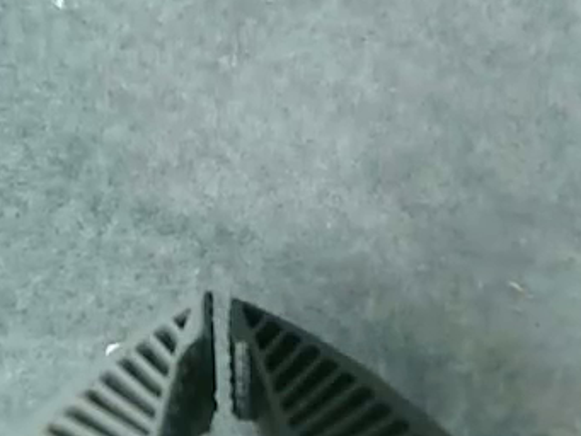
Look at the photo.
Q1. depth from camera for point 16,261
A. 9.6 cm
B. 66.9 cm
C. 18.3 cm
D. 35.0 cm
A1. C

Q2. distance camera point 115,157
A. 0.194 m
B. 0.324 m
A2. A

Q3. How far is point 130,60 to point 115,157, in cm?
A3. 2.7 cm

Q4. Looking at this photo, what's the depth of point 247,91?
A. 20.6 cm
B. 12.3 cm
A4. A

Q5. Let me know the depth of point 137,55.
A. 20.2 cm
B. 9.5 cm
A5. A

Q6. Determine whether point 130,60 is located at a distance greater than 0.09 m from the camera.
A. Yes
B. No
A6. A

